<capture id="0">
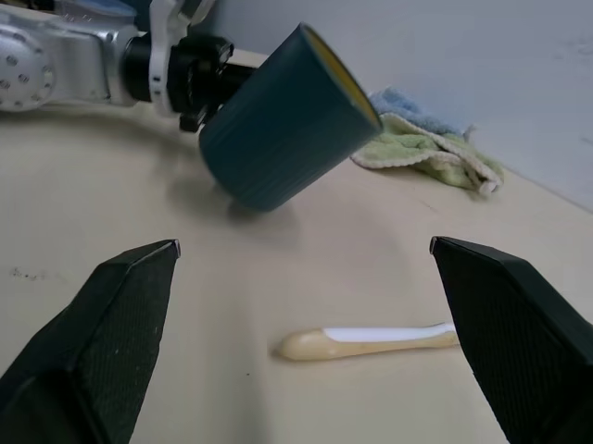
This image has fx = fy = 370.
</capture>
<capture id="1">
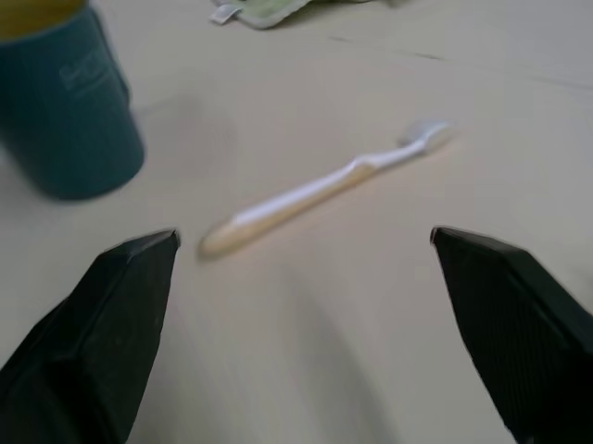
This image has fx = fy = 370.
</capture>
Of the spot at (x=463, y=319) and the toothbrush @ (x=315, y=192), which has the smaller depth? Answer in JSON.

{"result": "spot at (x=463, y=319)"}

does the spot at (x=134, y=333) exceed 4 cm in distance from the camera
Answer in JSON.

{"result": true}

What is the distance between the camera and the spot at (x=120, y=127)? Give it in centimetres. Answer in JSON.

{"result_cm": 21.2}

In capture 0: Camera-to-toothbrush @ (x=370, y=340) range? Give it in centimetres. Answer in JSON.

{"result_cm": 19.1}

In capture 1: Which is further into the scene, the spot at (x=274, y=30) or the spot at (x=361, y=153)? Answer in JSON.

{"result": "spot at (x=274, y=30)"}

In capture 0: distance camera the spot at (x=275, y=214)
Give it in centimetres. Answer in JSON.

{"result_cm": 27.9}

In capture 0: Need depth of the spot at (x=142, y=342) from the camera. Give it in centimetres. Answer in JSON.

{"result_cm": 7.6}

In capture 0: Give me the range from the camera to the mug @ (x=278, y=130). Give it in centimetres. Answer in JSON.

{"result_cm": 19.9}

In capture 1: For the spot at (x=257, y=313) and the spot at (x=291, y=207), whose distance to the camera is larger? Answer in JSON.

{"result": "spot at (x=291, y=207)"}

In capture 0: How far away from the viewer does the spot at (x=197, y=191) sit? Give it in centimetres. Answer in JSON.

{"result_cm": 27.4}

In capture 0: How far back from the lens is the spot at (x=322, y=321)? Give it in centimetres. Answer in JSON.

{"result_cm": 20.2}

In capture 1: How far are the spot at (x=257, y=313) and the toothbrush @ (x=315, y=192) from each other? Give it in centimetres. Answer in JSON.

{"result_cm": 7.6}

